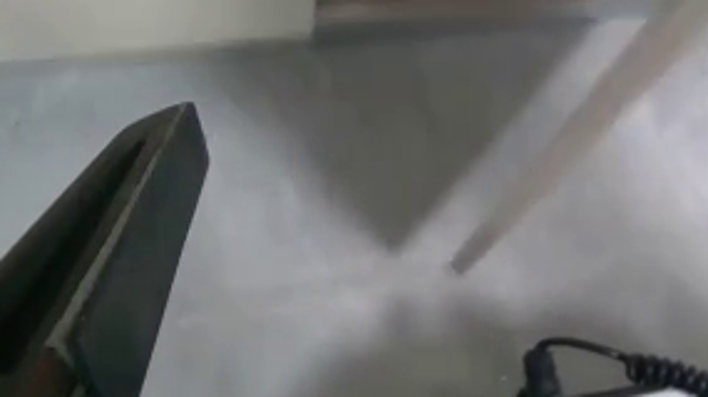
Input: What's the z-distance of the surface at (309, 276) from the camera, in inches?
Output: 30.8 inches
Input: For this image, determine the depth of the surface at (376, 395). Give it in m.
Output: 0.772 metres
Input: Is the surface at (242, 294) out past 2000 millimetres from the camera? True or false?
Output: False
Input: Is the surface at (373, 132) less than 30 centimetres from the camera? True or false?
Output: False
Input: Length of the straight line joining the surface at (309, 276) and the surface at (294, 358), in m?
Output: 0.078 metres
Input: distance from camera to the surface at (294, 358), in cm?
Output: 76.9 centimetres
